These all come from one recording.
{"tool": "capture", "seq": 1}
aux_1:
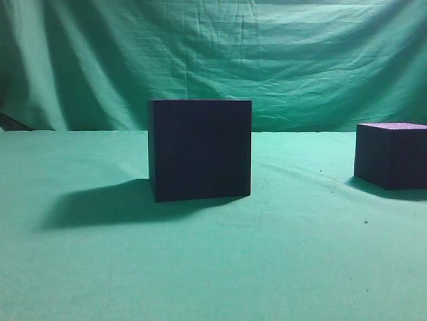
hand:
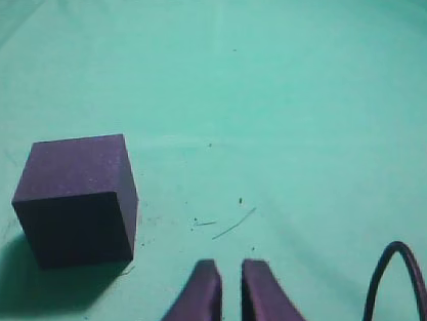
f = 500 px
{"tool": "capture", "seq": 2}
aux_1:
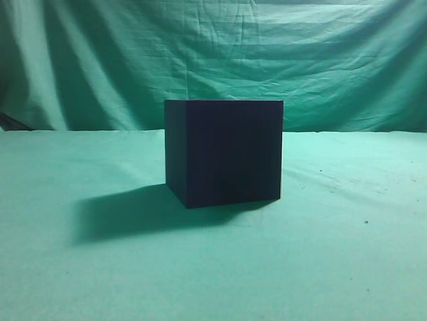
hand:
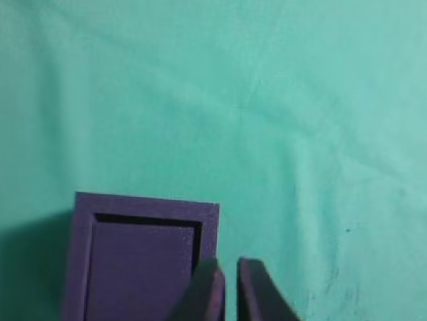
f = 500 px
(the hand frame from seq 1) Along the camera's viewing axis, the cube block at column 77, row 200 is 262 millimeters out.
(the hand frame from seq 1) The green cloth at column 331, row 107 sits 409 millimeters from the camera.
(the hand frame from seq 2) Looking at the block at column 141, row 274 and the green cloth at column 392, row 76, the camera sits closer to the block.
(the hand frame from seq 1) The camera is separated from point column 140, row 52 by 517 millimeters.
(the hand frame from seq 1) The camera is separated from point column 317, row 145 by 369 millimeters.
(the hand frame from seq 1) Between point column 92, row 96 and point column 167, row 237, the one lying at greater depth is point column 92, row 96.
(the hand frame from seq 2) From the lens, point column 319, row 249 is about 352 millimeters away.
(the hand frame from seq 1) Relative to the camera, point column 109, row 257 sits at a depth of 292 millimeters.
